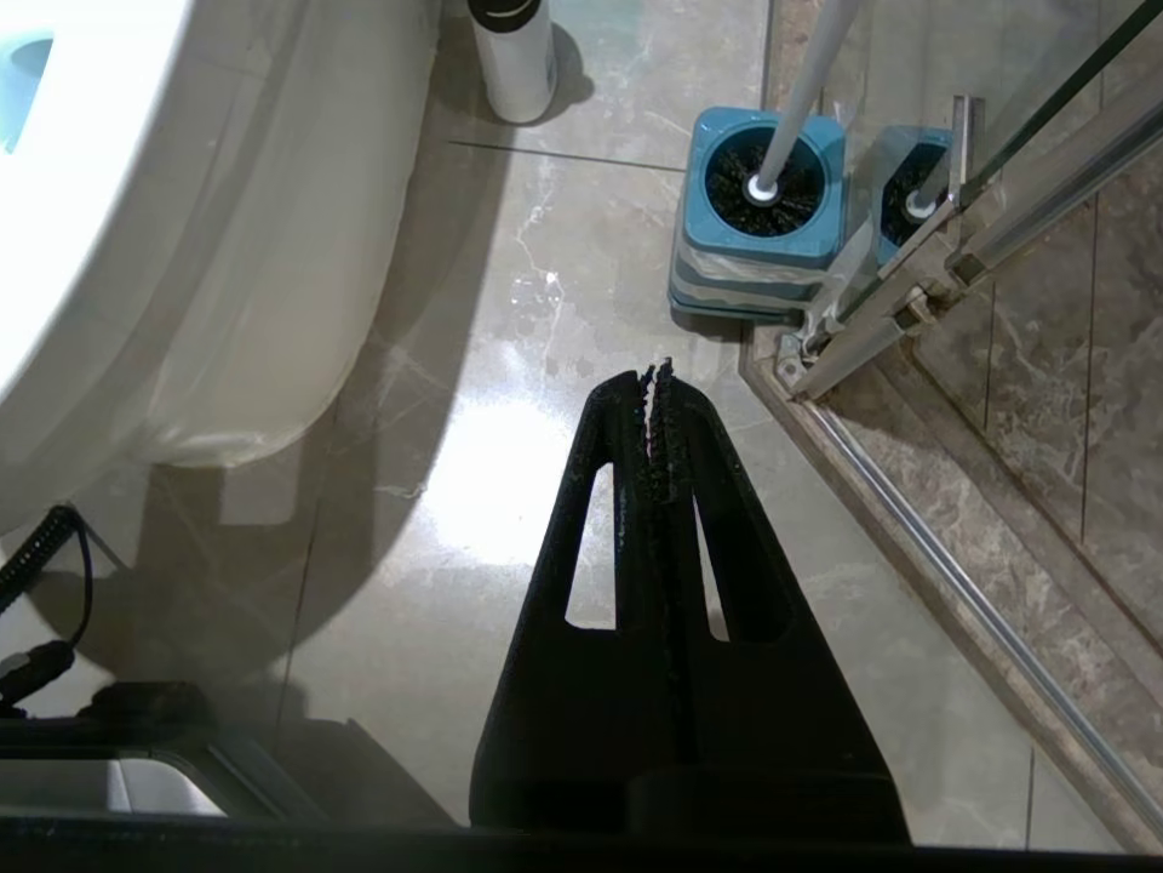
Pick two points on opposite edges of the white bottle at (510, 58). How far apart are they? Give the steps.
Physical size ≈ 5.9 cm
Opposite edges: (481, 64), (554, 51)
Apparent size = √((554 − 481)² + (64 − 51)²) = 74 px
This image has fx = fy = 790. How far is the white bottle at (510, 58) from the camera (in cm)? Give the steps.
Depth = focal length × physical size / apparent size = 790 × 5.9 / 74 = 63.0 cm
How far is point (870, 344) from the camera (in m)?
0.45
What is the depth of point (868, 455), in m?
0.60
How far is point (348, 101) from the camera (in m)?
0.55
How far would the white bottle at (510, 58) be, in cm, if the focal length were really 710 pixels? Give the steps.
Depth = focal length × physical size / apparent size = 710 × 5.9 / 74 = 56.6 cm
